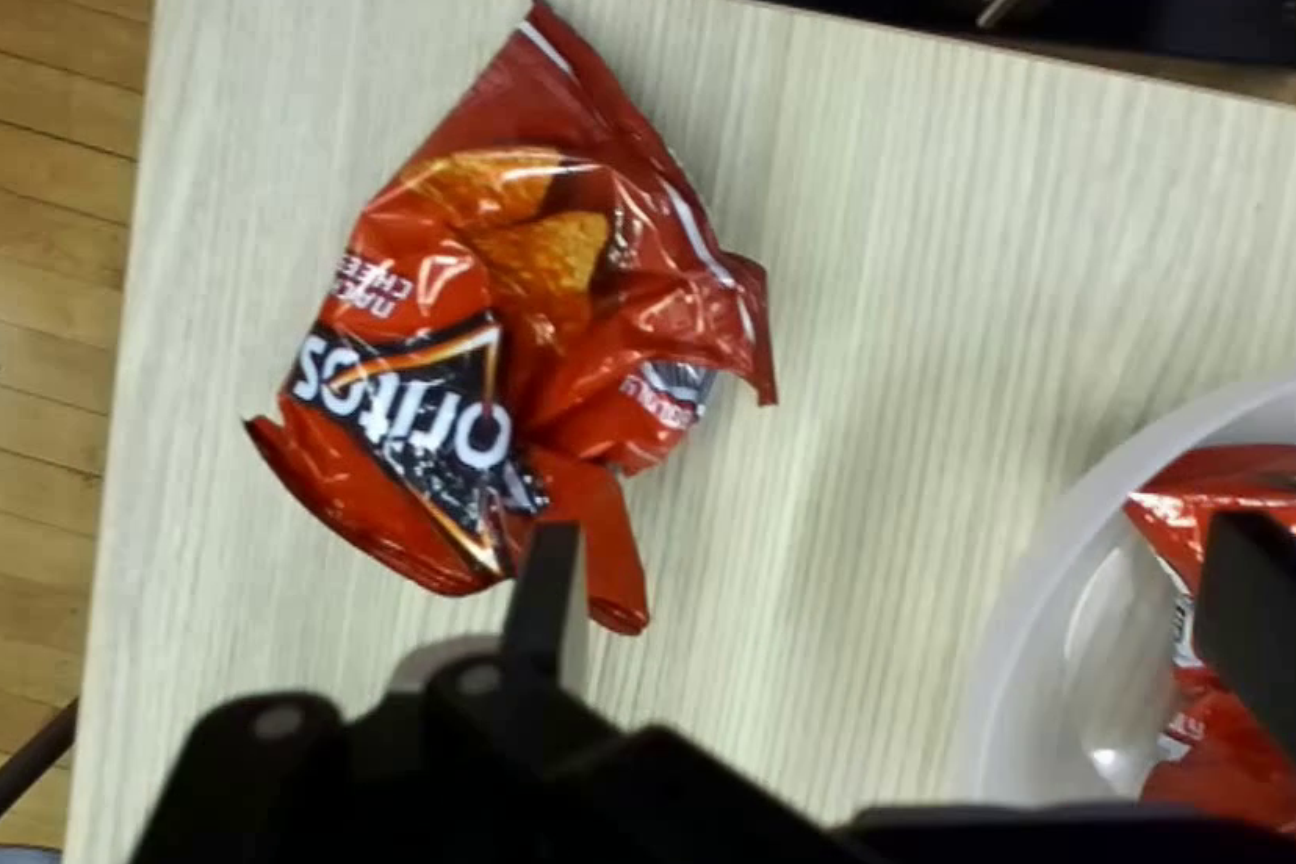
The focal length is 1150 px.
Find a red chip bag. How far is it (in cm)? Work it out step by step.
Position in the image: (539, 316)
Edges: (412, 577), (661, 141)
Size in the image = √((661 - 412)² + (577 - 141)²) = 502 px
Actual size ≈ 12.1 cm
Distance = focal length × actual size / size in the image = 1150 × 12.1 / 502 = 27.7 cm
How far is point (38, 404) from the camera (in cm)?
117.5
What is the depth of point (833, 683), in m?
0.339
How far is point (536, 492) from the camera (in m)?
0.271
